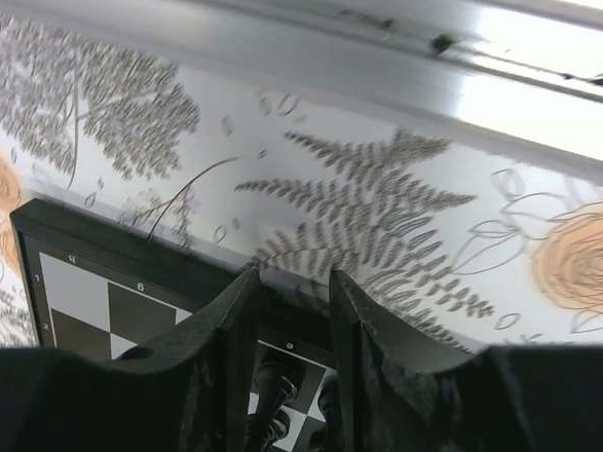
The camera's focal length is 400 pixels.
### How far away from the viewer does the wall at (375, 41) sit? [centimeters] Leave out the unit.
12.3

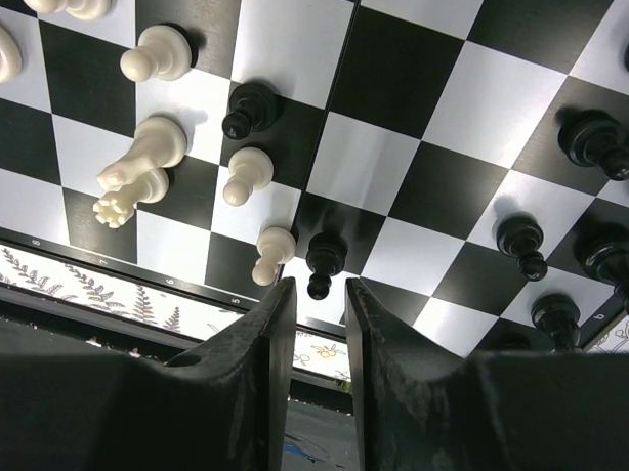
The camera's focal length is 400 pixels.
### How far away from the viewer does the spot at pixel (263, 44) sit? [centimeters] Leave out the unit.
12.1

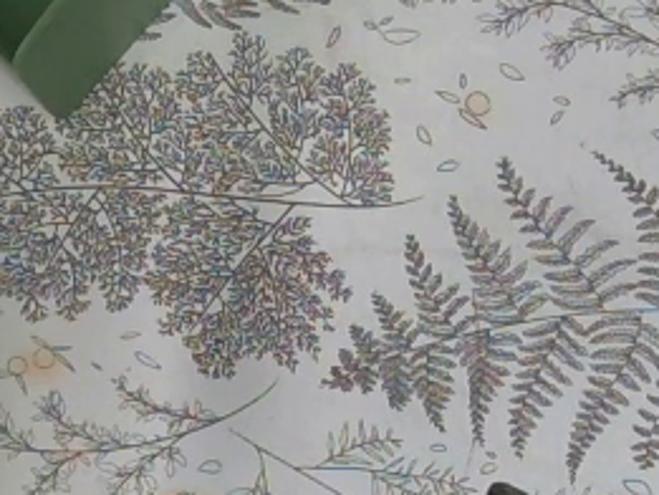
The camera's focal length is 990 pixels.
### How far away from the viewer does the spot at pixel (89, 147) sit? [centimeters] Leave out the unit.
31.2

